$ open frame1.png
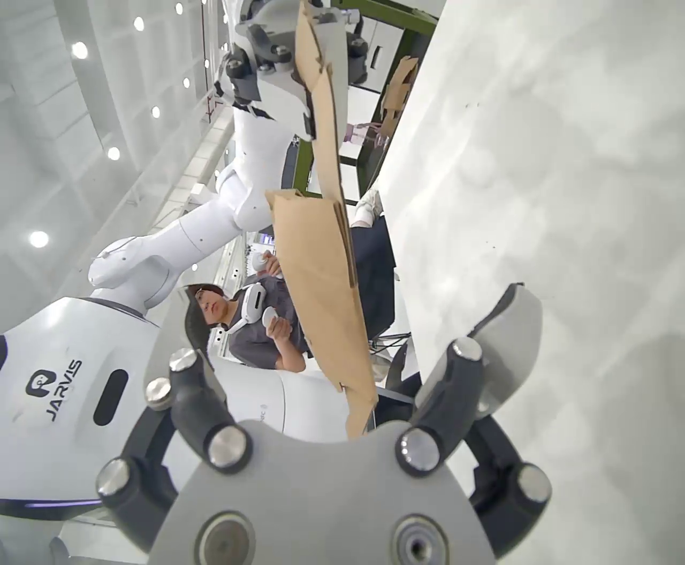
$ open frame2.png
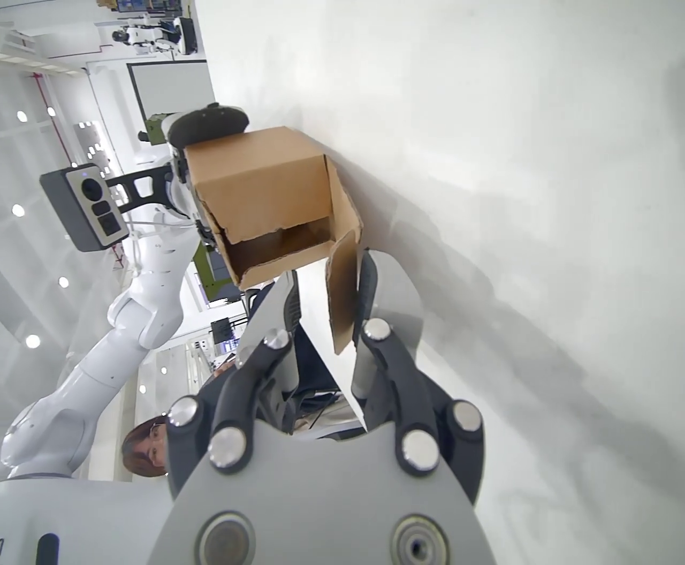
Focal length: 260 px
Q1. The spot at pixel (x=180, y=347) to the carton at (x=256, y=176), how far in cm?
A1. About 664.5 centimeters, straight-line.

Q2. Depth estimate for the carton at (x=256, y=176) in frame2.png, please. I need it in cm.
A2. Approximately 13.7 centimeters.

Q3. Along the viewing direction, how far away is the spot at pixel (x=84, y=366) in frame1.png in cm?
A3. Looks like 31.1 centimeters.

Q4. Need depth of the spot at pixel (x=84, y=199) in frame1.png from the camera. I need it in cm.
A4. 392.7 centimeters or so.

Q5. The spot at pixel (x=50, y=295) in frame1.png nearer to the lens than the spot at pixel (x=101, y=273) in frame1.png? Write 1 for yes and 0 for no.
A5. 0

